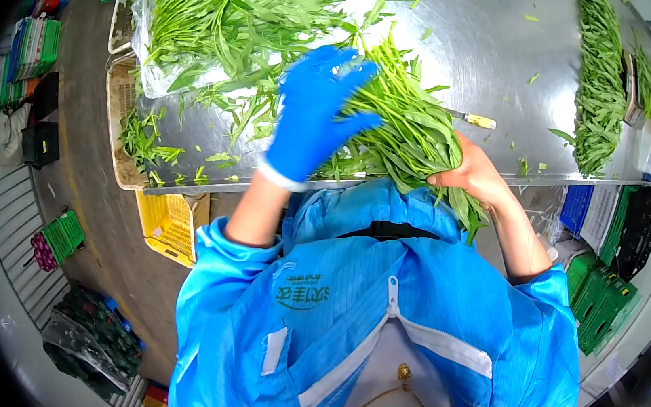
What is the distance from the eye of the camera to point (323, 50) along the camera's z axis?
45.1 cm

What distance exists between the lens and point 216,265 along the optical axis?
0.938ft

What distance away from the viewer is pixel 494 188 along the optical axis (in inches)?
10.96

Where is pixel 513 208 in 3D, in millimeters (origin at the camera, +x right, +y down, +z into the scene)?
(259, 10, 272)

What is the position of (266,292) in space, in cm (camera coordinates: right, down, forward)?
(-6.9, 10.1, 26.7)

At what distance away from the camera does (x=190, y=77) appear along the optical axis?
472mm

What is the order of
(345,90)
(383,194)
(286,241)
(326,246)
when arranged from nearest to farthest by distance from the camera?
1. (345,90)
2. (326,246)
3. (383,194)
4. (286,241)

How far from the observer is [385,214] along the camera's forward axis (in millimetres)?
357

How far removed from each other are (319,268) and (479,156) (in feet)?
0.838

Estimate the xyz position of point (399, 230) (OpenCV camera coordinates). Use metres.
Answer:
(0.098, 0.036, 0.321)

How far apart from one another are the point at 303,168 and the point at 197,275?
19.8cm

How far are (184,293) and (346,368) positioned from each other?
0.263m

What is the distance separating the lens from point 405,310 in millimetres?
188

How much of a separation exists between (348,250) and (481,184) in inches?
7.76

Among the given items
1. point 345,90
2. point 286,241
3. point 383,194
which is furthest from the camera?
point 286,241

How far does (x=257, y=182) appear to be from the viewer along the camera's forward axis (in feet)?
0.936

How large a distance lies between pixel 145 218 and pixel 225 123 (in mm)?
1056

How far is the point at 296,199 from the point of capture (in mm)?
704

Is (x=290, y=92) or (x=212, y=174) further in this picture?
(x=212, y=174)

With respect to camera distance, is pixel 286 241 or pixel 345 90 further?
pixel 286 241

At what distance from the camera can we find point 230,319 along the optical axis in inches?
7.91

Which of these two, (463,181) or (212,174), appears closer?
(463,181)

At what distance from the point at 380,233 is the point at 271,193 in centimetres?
14.6
